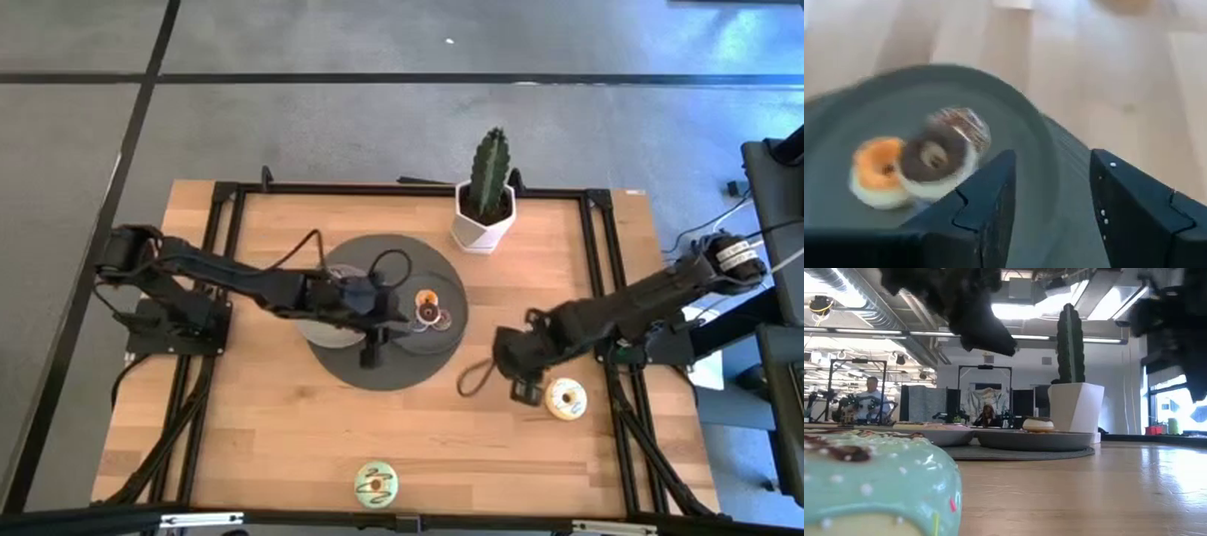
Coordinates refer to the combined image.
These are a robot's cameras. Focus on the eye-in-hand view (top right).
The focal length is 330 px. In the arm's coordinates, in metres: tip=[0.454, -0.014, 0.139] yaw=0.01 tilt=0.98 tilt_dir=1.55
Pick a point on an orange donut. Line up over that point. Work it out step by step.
Orange donut: pixel (878, 172)
Spot straight below the gripper: (1033, 253)
Gap right in the picture ≈ -0.105 m
Gap up in the picture ≈ 0.048 m
Picture right, in the arm's axes = (cos(yaw), sin(yaw)) = (cos(0.01), sin(0.01)) = (1.000, 0.010)
Picture up, in the arm's axes = (-sin(yaw), cos(yaw)) = (-0.010, 1.000)
Move = gap right × picture right + gap up × picture up = -0.105 × (1.000, 0.010) + 0.048 × (-0.010, 1.000) = (-0.105, 0.047) m
Goal = tip + move = (0.454, -0.014) + (-0.105, 0.047) = (0.349, 0.033) m
Length of the move = √((-0.105)² + 0.047²) = 0.115 m
Lined up before moving (within 0.02 m)? 0.115 ≥ 0.02, so no
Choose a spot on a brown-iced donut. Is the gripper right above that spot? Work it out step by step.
Brown-iced donut: pixel (935, 156)
Spot straight below the gripper: (1033, 253)
Gap right in the picture ≈ -0.063 m
Gap up in the picture ≈ 0.051 m
Picture right, in the arm's axes = (cos(yaw), sin(yaw)) = (cos(0.01), sin(0.01)) = (1.000, 0.010)
Picture up, in the arm's axes = (-sin(yaw), cos(yaw)) = (-0.010, 1.000)
Move = gap right × picture right + gap up × picture up = -0.063 × (1.000, 0.010) + 0.051 × (-0.010, 1.000) = (-0.064, 0.050) m
Goal = tip + move = (0.454, -0.014) + (-0.064, 0.050) = (0.390, 0.036) m
Length of the move = √((-0.064)² + 0.050²) = 0.081 m
Lined up (within 0.02 m)? 0.081 ≥ 0.02, so no
